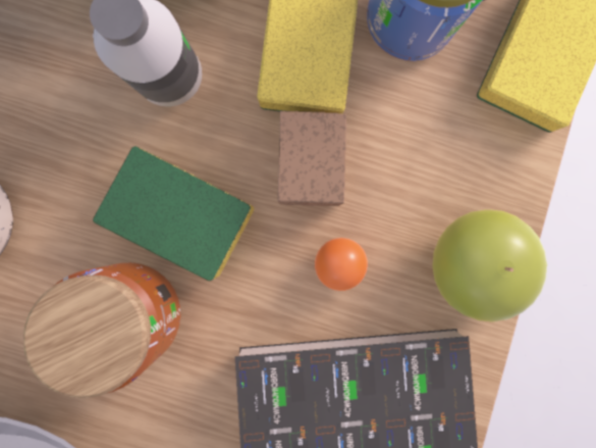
(1) how far is the bottle located at (145, 47) from the sponge located at (308, 43) in real life
A: 0.263 m B: 0.376 m C: 0.184 m D: 0.129 m
Solution: D
(2) Tell me the distance between the camera and the bottle located at (145, 47).
A: 0.363 m B: 0.716 m
Solution: A
(3) What distance is the sponge located at (308, 43) from the camera at?
A: 0.907 m B: 1.877 m C: 0.438 m D: 0.212 m
Solution: C
(4) please estimate depth for the point at (221, 347)
A: 0.782 m B: 0.473 m
Solution: B
(5) What's the depth to the point at (438, 357)?
A: 0.439 m B: 0.214 m
Solution: A
